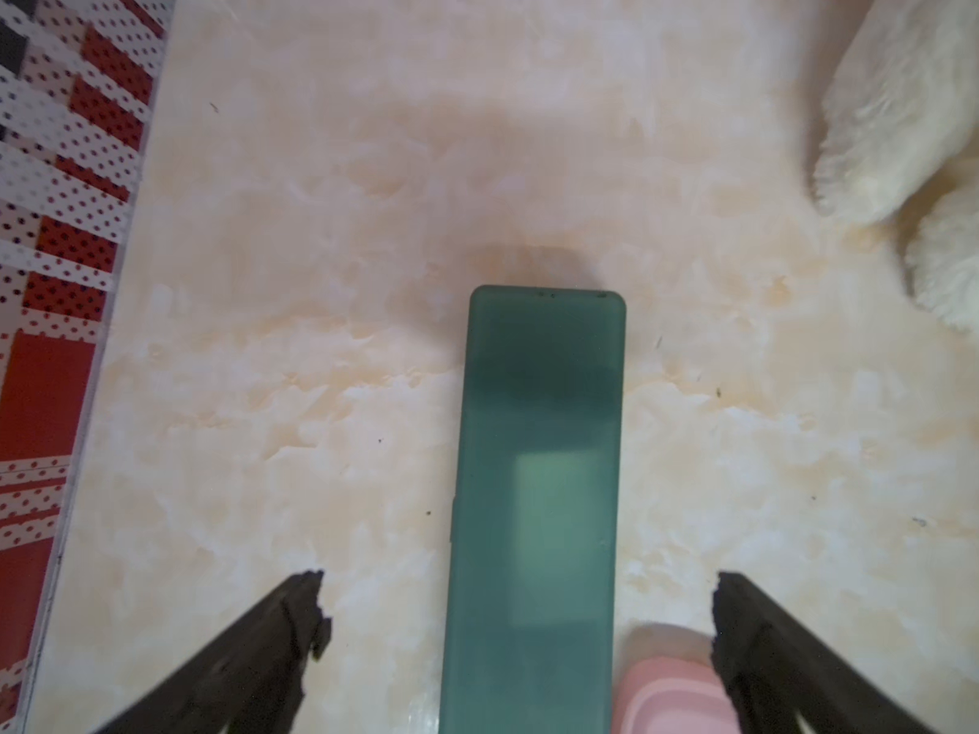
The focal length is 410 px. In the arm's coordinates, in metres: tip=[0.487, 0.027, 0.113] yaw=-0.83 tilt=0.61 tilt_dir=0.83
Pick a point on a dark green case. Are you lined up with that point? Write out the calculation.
Dark green case: pixel (538, 445)
Where the gripper would land if lowered straight down: (523, 518)
Offset right in the image ~ 0.007 m
Offset up in the image ~ 0.028 m
Image right, in the arm's axes = (cos(yaw), sin(yaw)) = (cos(-0.83), sin(-0.83)) = (0.675, -0.738)
Image up, in the arm's axes = (-sin(yaw), cos(yaw)) = (0.738, 0.675)
Move = offset right * image right + offset up * image up = 0.007 * (0.675, -0.738) + 0.028 * (0.738, 0.675) = (0.025, 0.014) m
Goal = tip + move = (0.487, 0.027) + (0.025, 0.014) = (0.512, 0.041) m
Length of the move = sqrt(0.025**2 + 0.014**2) = 0.029 m
Lined up (within 0.02 m)? 0.029 >= 0.02, so no
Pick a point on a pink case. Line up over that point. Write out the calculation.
Pink case: pixel (668, 693)
Where the gripper would land if lowered straight down: (523, 518)
Offset right in the image ~ 0.057 m
Offset up in the image ~ -0.066 m
Image right, in the arm's axes = (cos(yaw), sin(yaw)) = (cos(-0.83), sin(-0.83)) = (0.675, -0.738)
Image up, in the arm's axes = (-sin(yaw), cos(yaw)) = (0.738, 0.675)
Move = offset right * image right + offset up * image up = 0.057 * (0.675, -0.738) + (-0.066) * (0.738, 0.675) = (-0.010, -0.087) m
Goal = tip + move = (0.487, 0.027) + (-0.010, -0.087) = (0.477, -0.060) m
Length of the move = sqrt((-0.010)**2 + (-0.087)**2) = 0.088 m
Already lined up (within 0.02 m)? 0.088 >= 0.02, so no
